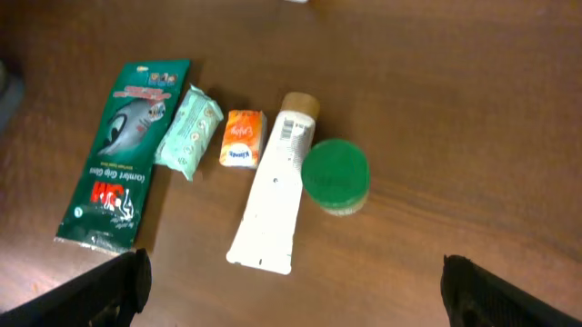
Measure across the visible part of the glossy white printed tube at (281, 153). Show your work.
Physical span ≈ 21.5 cm
Edge pixels: (257, 268), (294, 92)
Span in the image = √((294 - 257)² + (268 - 92)²) = 180 px
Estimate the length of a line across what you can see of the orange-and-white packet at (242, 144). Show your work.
Physical span ≈ 7.6 cm
Edge pixels: (239, 166), (248, 110)
Span in the image = √((248 - 239)² + (166 - 110)²) = 57 px
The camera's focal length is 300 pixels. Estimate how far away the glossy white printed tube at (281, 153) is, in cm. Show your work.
Distance from the camera = focal length · physical span / span in the image = 300 · 21.5 / 180 = 35.8 cm
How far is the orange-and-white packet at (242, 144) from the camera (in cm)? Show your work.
Distance from the camera = focal length · physical span / span in the image = 300 · 7.6 / 57 = 40.0 cm
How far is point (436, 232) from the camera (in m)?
0.327
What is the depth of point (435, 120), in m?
0.364
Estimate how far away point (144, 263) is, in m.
0.099
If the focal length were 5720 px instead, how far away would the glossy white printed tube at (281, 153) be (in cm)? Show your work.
Distance from the camera = focal length · physical span / span in the image = 5720 · 21.5 / 180 = 683.2 cm
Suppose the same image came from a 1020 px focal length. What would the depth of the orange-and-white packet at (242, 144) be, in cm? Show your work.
Distance from the camera = focal length · physical span / span in the image = 1020 · 7.6 / 57 = 136.0 cm
